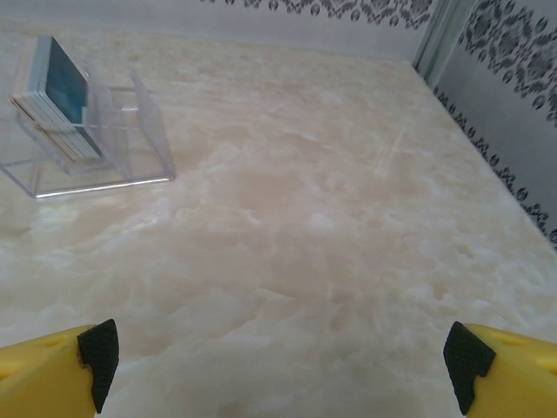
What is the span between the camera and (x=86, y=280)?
0.635 feet

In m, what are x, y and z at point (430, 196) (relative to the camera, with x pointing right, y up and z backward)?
(0.130, 0.014, -0.291)

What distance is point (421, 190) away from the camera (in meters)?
0.295

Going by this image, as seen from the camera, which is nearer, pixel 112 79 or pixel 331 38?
pixel 112 79

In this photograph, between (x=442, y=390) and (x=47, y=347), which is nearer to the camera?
(x=47, y=347)

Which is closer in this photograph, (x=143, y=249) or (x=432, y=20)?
(x=143, y=249)

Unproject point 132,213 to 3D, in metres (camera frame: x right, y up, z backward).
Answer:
(-0.099, -0.001, -0.232)

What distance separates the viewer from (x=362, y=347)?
18.9 cm

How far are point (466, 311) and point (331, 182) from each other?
0.136 meters

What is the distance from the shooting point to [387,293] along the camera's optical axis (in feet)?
0.711

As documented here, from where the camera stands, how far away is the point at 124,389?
0.159m

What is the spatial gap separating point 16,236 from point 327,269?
0.194 m

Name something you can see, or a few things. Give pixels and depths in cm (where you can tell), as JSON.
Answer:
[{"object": "clear plastic case", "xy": [89, 127]}, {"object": "credit cards", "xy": [56, 100], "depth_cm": 20.7}]

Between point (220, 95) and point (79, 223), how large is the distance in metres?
0.203

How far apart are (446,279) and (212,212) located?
0.168 meters

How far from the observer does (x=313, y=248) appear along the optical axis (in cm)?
23.4

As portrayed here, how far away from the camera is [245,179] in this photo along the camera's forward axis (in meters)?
0.272

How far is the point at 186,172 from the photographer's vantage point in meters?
0.268
